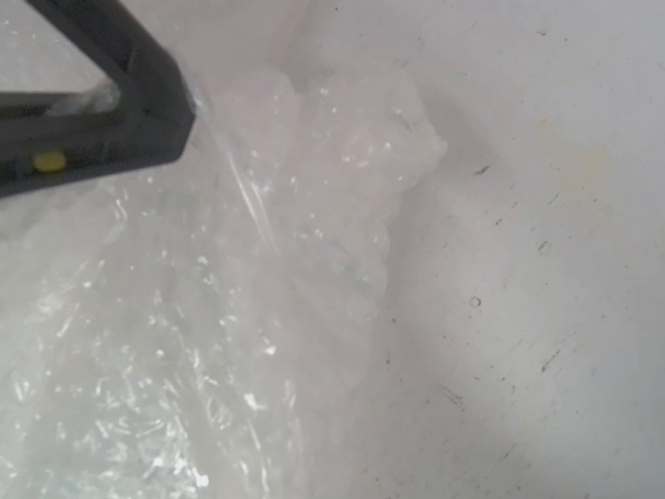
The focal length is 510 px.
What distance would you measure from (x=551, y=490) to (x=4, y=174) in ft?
0.546

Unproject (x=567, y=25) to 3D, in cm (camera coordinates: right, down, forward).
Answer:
(8.4, -7.6, 21.8)

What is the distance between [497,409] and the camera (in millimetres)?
167

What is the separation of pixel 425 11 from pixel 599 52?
64 mm

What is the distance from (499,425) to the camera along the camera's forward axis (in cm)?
16.6

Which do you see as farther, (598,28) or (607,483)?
(598,28)

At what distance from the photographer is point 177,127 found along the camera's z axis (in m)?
0.108

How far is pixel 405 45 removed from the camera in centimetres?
21.2

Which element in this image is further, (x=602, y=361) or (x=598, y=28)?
(x=598, y=28)

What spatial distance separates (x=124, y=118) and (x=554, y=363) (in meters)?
0.145

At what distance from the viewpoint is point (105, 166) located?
0.100m

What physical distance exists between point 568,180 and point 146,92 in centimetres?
15.0

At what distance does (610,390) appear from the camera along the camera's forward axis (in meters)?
0.170

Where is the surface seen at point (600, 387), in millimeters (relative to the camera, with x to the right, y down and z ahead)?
(81, 41, 170)

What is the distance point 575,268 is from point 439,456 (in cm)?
7.3

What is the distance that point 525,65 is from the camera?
8.29 inches

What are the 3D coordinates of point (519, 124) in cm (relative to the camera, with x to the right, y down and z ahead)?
(6.4, -4.0, 20.1)

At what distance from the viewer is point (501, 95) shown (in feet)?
0.674

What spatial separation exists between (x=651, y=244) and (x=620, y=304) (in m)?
0.022

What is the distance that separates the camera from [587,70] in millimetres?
210
